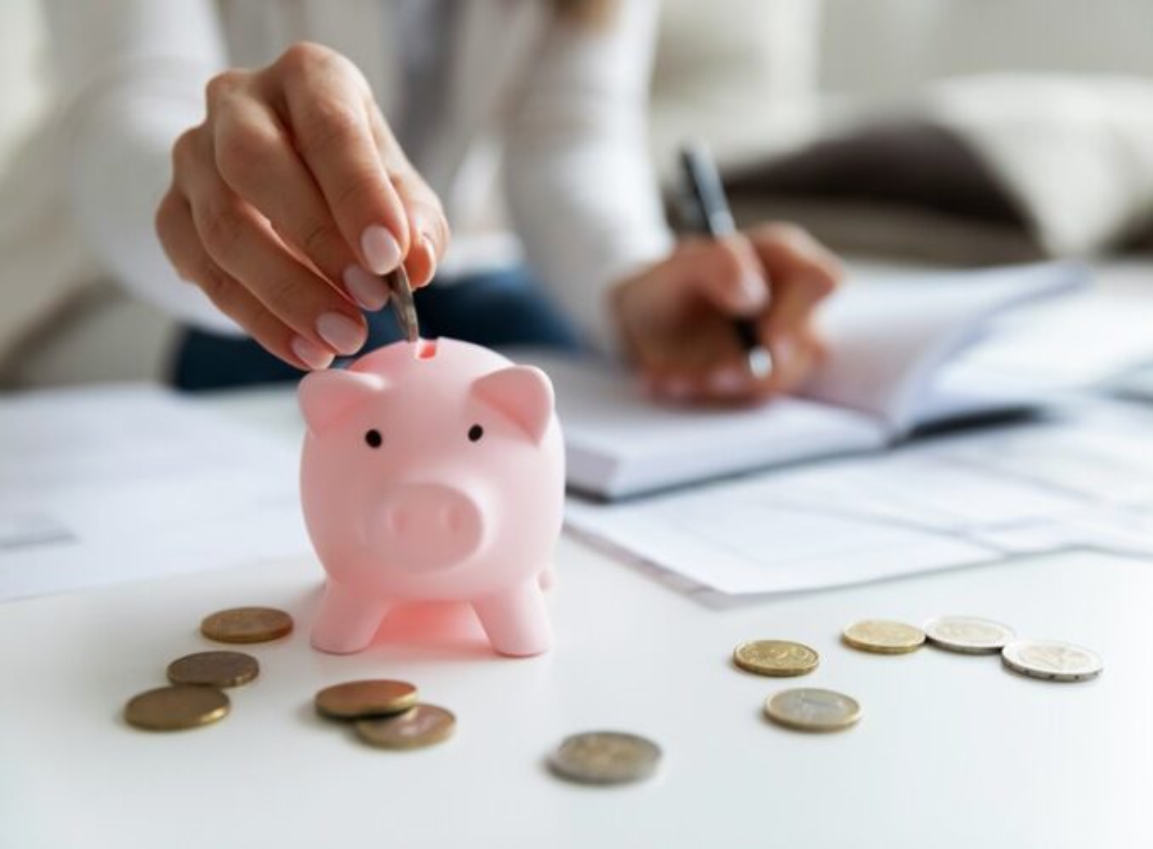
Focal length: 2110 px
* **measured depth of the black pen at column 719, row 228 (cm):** 88
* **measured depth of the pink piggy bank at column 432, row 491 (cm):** 58
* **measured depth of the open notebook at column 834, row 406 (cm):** 84
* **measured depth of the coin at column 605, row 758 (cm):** 54
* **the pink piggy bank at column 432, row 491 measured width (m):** 0.07
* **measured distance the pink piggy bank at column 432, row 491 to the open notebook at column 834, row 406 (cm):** 30
